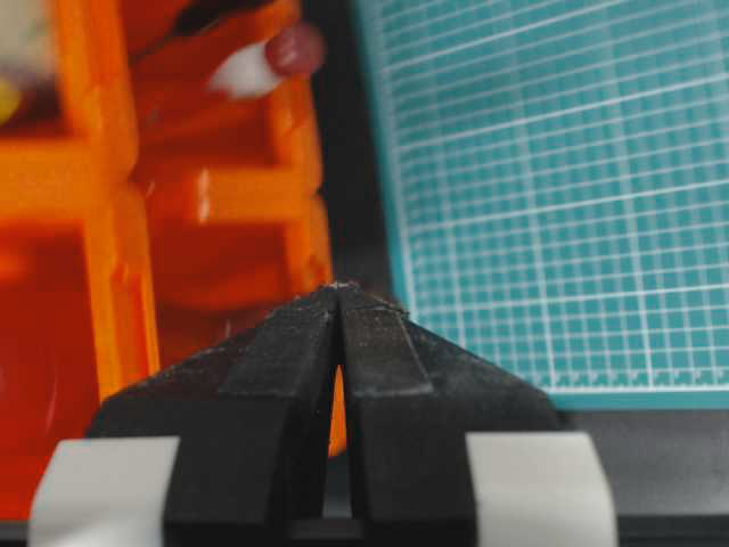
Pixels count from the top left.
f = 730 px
Along the viewing direction, how far away is pixel (x=202, y=286)? Measure in mm. 334 mm
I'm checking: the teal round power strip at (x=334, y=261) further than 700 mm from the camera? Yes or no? not visible
Find an orange bin. Give the pixel, then the depth in mm. (x=227, y=238), 305 mm
